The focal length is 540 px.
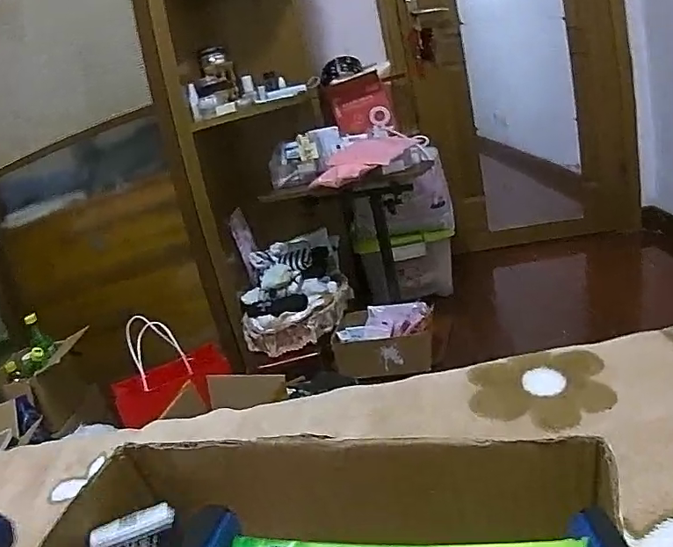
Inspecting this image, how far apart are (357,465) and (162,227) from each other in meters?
1.353

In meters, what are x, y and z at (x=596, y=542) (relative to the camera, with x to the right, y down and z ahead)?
(0.049, 0.049, 0.084)

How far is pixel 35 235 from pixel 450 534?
160.3 cm

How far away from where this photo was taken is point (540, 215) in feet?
6.742

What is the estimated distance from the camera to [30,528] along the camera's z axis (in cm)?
39.0

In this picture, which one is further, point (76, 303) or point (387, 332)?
point (76, 303)

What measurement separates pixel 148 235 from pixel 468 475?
4.620 ft

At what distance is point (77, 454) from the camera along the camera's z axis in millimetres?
494

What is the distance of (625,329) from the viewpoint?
52.82 inches

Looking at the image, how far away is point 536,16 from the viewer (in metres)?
1.782

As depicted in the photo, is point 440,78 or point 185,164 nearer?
point 185,164

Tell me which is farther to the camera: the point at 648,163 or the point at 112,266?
the point at 648,163

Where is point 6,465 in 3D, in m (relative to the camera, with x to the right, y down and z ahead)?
(-0.379, 0.192, 0.500)

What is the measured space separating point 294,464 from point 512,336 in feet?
4.327

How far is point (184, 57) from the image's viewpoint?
1.356 m

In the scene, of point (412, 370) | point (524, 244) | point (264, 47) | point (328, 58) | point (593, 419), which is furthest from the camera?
point (524, 244)

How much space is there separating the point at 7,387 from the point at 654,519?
4.174ft

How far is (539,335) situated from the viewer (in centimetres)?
142.0

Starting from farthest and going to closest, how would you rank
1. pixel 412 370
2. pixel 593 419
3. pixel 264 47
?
pixel 264 47
pixel 412 370
pixel 593 419

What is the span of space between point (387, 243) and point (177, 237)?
575 mm

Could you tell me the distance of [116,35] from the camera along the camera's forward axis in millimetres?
1215

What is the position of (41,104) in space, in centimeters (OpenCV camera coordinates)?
(-79.7, -48.5, 126.4)

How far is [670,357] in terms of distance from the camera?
388 millimetres
